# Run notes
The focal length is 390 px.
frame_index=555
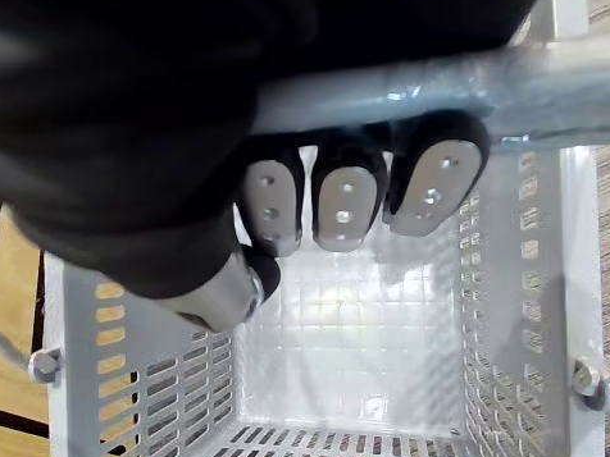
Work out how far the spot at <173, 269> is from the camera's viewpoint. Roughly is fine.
Approximately 7 centimetres.
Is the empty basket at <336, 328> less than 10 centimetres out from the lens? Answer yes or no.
No.
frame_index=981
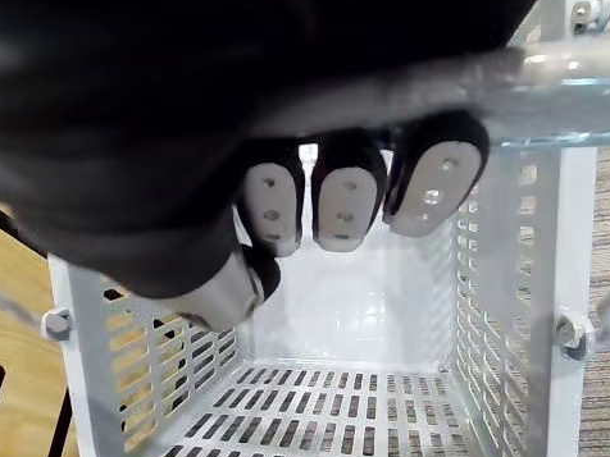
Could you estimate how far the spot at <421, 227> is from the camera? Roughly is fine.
Approximately 10 centimetres.
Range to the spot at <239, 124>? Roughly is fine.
Approximately 6 centimetres.
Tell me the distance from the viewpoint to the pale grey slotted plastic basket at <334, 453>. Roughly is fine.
Approximately 25 centimetres.
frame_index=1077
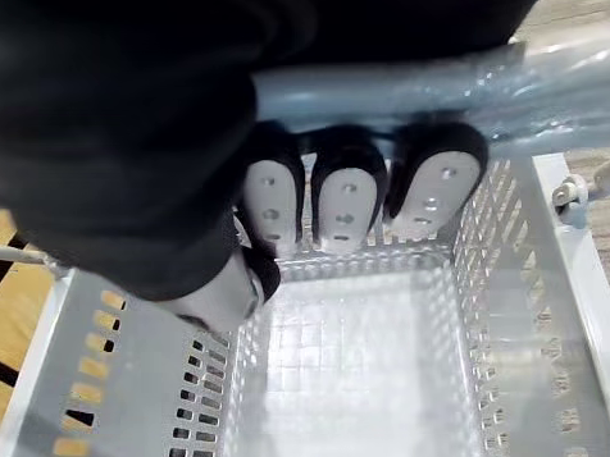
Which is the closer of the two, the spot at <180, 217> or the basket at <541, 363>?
The spot at <180, 217>.
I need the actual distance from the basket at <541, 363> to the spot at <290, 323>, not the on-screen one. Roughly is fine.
Approximately 24 centimetres.
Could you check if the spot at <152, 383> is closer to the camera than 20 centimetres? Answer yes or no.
No.
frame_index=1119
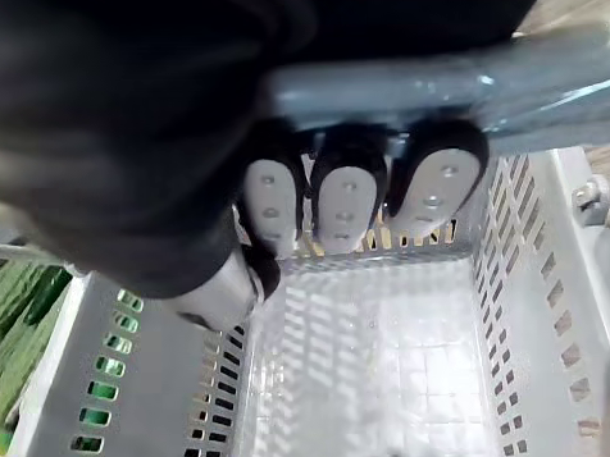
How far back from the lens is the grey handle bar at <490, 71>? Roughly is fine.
Approximately 7 centimetres.
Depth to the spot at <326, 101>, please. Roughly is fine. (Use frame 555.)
Approximately 7 centimetres.
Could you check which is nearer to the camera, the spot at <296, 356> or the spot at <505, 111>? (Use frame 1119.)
The spot at <505, 111>.
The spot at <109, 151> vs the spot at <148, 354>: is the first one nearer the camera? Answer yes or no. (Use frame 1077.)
Yes.
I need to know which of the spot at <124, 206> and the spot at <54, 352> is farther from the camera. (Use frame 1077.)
The spot at <54, 352>.
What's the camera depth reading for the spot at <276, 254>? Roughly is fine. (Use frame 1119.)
Approximately 11 centimetres.
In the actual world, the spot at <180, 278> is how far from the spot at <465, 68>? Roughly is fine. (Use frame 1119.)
Approximately 7 centimetres.
